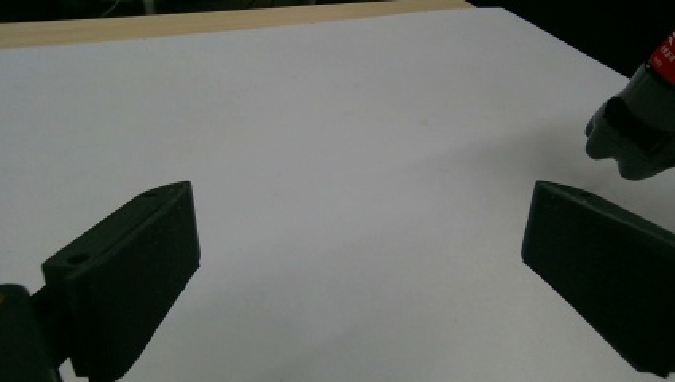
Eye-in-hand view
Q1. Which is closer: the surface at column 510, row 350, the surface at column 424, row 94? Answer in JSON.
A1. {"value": "surface at column 510, row 350"}

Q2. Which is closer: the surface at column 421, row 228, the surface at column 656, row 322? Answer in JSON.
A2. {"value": "surface at column 656, row 322"}

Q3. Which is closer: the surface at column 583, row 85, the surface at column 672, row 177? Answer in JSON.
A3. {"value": "surface at column 672, row 177"}

